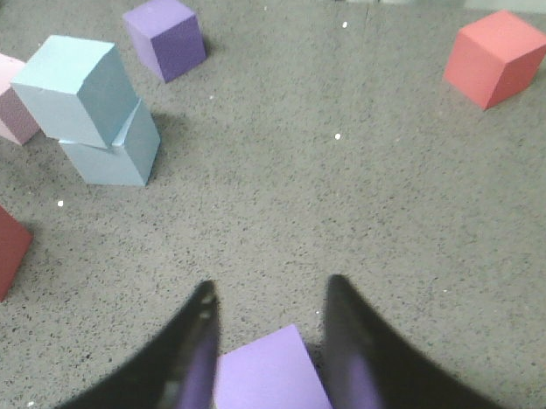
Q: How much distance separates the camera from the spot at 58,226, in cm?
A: 39.7 cm
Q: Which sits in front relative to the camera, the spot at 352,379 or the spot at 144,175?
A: the spot at 352,379
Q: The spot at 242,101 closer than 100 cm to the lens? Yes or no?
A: yes
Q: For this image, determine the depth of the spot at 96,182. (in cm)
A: 41.8 cm
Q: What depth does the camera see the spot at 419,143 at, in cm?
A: 42.5 cm
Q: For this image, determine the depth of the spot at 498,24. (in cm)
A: 42.4 cm
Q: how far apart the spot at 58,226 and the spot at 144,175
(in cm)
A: 9.0 cm
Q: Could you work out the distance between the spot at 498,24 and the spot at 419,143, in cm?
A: 14.1 cm
